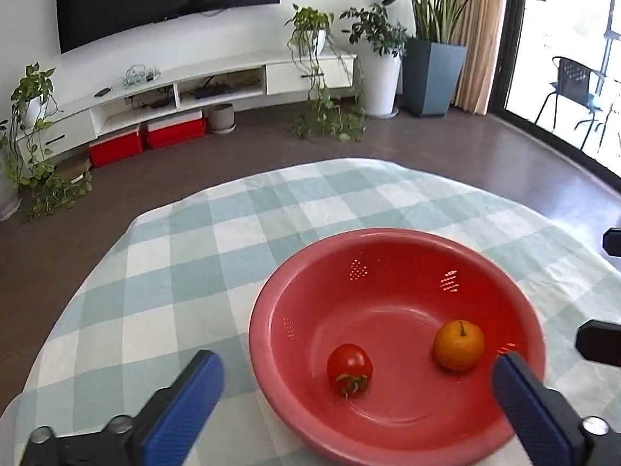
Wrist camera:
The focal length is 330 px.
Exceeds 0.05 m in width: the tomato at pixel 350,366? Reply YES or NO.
NO.
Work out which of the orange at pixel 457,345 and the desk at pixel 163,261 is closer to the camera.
orange
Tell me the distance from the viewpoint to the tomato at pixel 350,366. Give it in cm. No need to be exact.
21
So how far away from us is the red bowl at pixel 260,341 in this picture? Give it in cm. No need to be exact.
19
